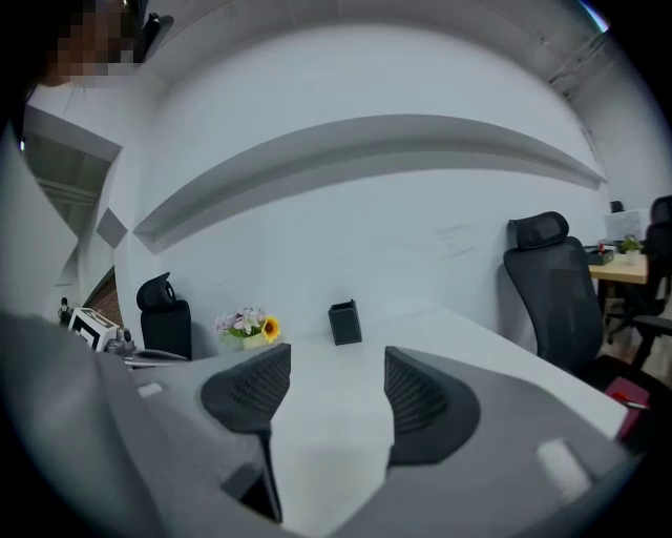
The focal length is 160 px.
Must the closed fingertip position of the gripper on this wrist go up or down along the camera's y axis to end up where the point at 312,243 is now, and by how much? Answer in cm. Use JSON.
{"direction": "up", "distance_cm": 14.4}

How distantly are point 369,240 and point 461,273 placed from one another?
0.408 meters

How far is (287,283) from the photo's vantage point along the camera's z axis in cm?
60.1

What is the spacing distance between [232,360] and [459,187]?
84.1cm

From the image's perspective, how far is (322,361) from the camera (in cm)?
40.3

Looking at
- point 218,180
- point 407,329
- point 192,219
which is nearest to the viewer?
point 407,329

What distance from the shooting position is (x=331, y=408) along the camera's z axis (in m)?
0.234

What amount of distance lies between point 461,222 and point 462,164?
11.37 inches

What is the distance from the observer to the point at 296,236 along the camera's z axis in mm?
595

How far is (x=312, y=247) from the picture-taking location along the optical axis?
591mm

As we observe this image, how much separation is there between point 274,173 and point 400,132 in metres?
0.549

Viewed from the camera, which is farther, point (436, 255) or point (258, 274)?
point (258, 274)

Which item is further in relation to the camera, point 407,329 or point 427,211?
point 427,211

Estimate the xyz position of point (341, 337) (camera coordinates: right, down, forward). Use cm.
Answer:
(1.4, 22.4, 47.9)

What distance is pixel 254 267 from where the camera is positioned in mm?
611

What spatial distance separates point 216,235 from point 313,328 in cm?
60.3

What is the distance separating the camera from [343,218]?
580mm

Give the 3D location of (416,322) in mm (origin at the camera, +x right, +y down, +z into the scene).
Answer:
(276, 191, 506)

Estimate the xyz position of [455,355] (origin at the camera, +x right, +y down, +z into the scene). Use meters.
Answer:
(0.264, 0.198, 0.280)

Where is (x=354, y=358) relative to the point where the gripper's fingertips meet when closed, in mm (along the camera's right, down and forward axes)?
(53, 192, 283)

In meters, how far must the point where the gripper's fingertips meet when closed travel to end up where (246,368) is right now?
0.063

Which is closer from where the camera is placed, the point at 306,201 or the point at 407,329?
the point at 407,329

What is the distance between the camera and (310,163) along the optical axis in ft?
1.917

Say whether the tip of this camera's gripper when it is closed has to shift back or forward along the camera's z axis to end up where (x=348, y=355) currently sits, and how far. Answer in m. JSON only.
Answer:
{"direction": "forward", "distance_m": 0.305}

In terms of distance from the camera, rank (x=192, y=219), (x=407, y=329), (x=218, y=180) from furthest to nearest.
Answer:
(x=192, y=219), (x=218, y=180), (x=407, y=329)

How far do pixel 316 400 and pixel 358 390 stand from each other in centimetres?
8.6

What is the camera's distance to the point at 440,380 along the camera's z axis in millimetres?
48
